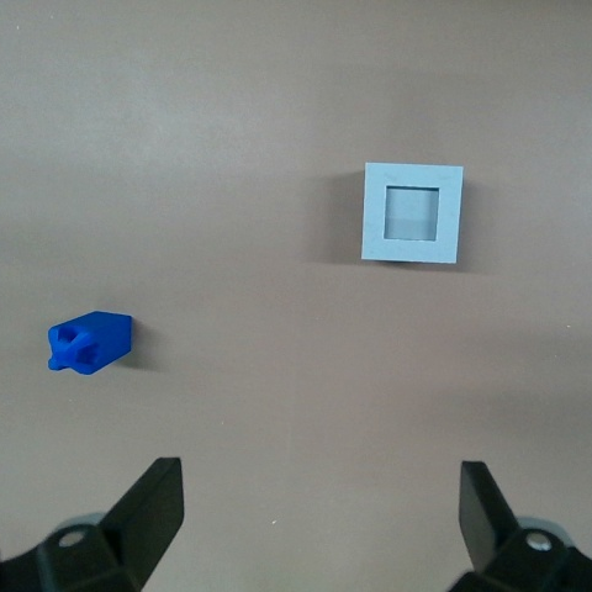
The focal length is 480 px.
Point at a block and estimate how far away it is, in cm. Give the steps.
Location: (412, 200)
Endpoints: (410, 260), (414, 164)
Apparent size = sqrt((414 - 410)^2 + (260 - 164)^2) = 96 px
Real size: about 8.9 cm
Distance = focal length * real size / apparent size = 480 * 8.9 / 96 = 44.5 cm
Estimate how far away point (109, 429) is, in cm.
58.2
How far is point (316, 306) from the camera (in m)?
0.546
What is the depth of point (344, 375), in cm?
56.0
